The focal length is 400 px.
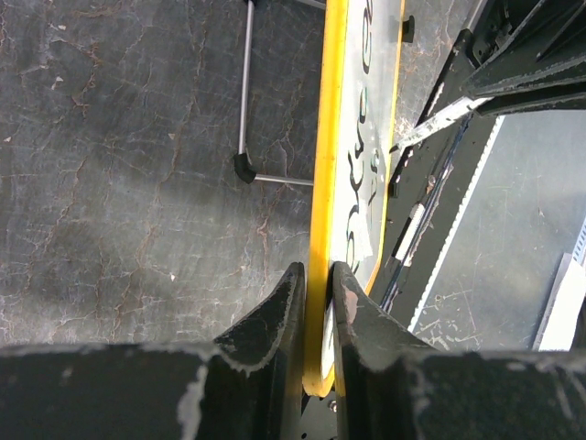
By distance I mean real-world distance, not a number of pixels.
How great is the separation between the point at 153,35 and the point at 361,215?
0.666 ft

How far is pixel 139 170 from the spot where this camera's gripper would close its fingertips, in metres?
0.191

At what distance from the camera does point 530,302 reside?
0.613 meters

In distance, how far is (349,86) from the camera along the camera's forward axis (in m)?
0.131

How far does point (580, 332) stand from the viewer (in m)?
0.864

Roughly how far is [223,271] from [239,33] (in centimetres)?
19.0

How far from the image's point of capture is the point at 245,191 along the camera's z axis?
0.332 metres

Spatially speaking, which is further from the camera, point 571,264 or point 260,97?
point 571,264

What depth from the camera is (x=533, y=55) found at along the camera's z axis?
0.197 metres

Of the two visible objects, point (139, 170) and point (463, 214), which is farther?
point (463, 214)

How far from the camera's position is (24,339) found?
267 millimetres

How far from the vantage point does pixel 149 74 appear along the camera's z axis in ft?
0.931

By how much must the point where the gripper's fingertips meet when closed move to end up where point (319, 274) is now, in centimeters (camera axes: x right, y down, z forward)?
(-0.1, -0.2, -2.4)

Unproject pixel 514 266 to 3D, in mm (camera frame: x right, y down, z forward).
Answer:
(334, 70, 572)

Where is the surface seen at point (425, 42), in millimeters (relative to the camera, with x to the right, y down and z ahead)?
(144, -192, 418)

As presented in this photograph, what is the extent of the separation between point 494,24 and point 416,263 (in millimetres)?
309

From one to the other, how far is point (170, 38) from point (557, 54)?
245 mm

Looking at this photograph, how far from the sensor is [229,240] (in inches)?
13.04

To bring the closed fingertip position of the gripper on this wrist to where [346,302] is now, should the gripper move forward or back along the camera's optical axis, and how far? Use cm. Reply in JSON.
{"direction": "back", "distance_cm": 4.6}

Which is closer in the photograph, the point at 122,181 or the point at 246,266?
the point at 122,181

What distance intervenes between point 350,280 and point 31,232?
230mm

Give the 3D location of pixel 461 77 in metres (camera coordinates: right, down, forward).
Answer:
(0.201, -0.170, 0.456)

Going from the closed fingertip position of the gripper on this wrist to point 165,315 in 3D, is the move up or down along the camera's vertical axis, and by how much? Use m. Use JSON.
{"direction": "down", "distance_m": 0.055}

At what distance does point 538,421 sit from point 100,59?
30.4cm

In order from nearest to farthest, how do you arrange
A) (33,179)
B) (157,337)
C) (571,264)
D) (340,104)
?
1. (340,104)
2. (33,179)
3. (157,337)
4. (571,264)

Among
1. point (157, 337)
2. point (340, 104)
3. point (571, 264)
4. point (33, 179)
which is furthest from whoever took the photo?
point (571, 264)

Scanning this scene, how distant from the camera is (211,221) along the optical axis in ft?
1.053
